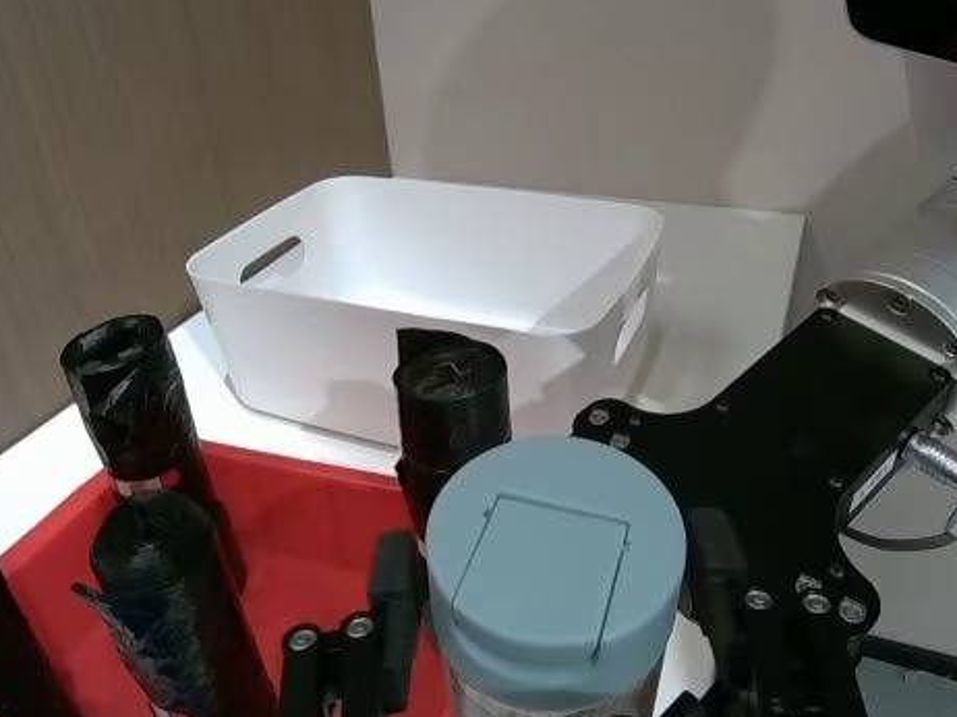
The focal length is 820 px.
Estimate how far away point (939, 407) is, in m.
0.224
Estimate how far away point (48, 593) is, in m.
0.392
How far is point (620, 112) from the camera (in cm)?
87.4
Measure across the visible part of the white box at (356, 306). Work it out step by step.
Physical span ≈ 30.1 cm
Edge pixels: (197, 291), (642, 335)
Span in pixels = √((642 - 197)² + (335 - 291)²) = 447 px
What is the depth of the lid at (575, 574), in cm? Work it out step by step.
Physical span ≈ 4.9 cm
Edge pixels: (429, 574), (682, 574)
Span in pixels = 682 - 429 = 253 px
Depth = focal length × physical span / span in pixels = 820 × 4.9 / 253 = 15.9 cm
